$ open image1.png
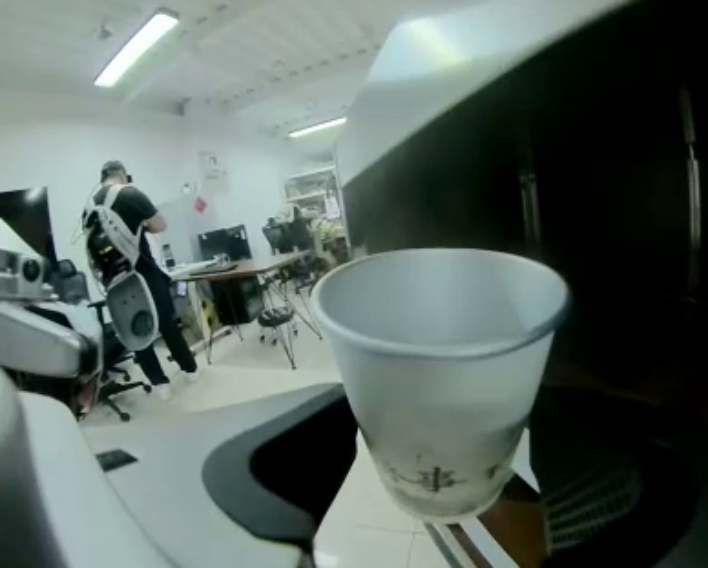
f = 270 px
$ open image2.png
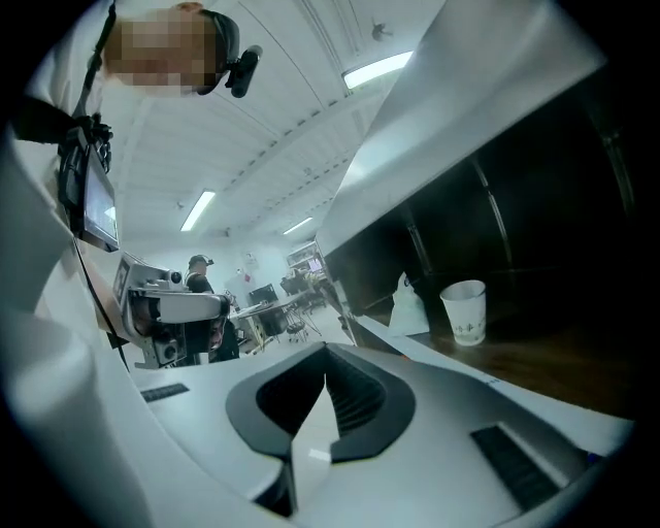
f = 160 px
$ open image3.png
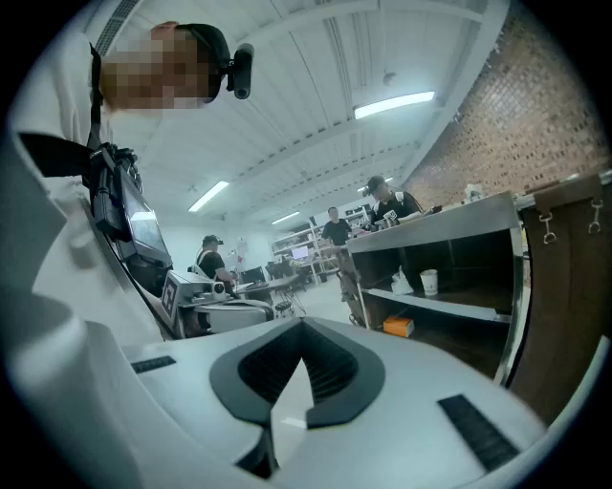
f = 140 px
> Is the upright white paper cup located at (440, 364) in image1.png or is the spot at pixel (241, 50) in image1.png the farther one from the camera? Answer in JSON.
{"estimate": "spot at pixel (241, 50) in image1.png"}
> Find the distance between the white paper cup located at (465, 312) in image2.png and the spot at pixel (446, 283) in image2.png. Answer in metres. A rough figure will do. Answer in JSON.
{"estimate_m": 0.3}
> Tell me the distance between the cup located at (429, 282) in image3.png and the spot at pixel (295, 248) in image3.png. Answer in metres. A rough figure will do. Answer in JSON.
{"estimate_m": 3.9}
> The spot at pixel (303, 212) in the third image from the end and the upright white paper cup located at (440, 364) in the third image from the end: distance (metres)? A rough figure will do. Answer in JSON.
{"estimate_m": 3.7}
